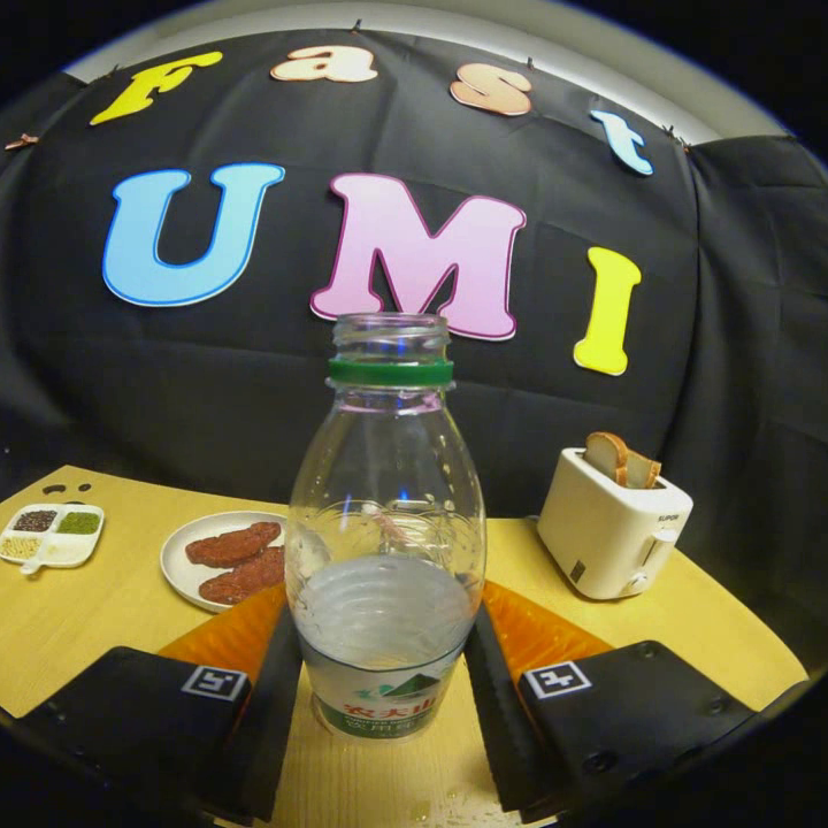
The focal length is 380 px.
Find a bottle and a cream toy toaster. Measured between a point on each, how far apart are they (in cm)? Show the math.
Bottle: at (386, 515), depth ≈ 8.7 cm
Cream toy toaster: at (612, 524), depth ≈ 35.4 cm
Difference in the image plane ≈ 26.8 cm
Depth difference = 35.4 − 8.7 = 26.7 cm
Total distance = √(difference in the image plane² + depth difference²) = √(26.8² + 26.7²) = 37.8 cm
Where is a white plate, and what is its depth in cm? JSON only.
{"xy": [188, 573], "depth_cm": 35.8}
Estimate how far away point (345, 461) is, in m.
0.09
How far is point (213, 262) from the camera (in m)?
0.48
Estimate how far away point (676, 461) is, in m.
0.79
